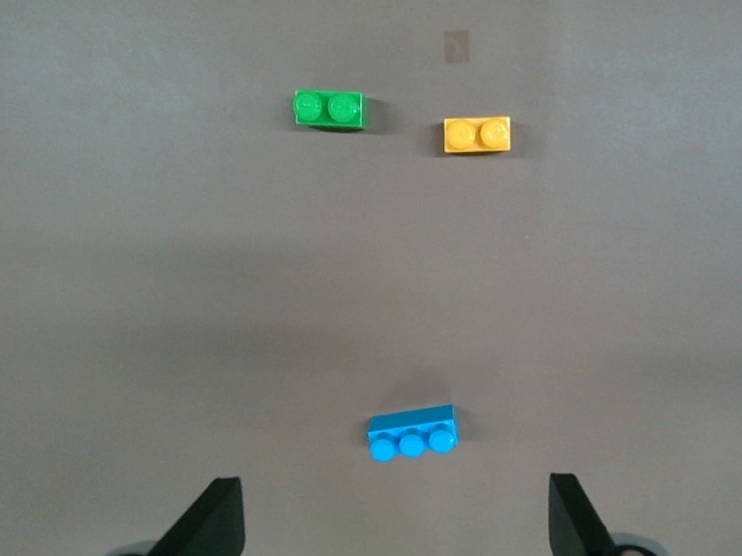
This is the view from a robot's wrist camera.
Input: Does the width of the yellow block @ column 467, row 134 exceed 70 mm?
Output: no
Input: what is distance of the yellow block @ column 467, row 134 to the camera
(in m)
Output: 0.475 m
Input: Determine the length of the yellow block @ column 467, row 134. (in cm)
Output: 6.0 cm
